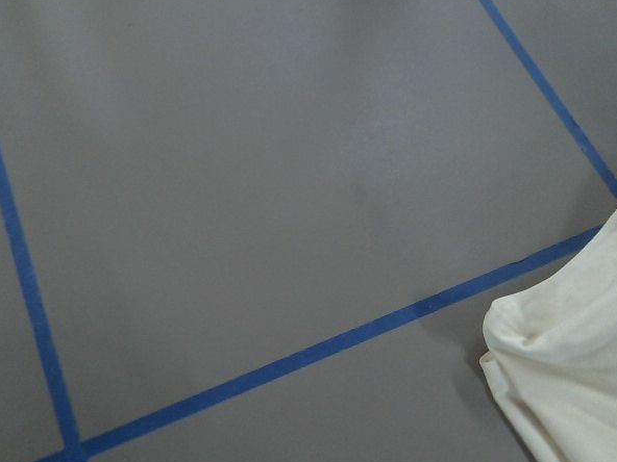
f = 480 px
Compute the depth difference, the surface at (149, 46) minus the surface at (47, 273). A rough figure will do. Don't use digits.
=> six centimetres
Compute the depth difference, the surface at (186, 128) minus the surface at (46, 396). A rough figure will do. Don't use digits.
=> seven centimetres
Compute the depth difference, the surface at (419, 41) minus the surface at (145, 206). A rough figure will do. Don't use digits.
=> six centimetres
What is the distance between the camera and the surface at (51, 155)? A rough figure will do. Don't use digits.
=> thirty-four centimetres
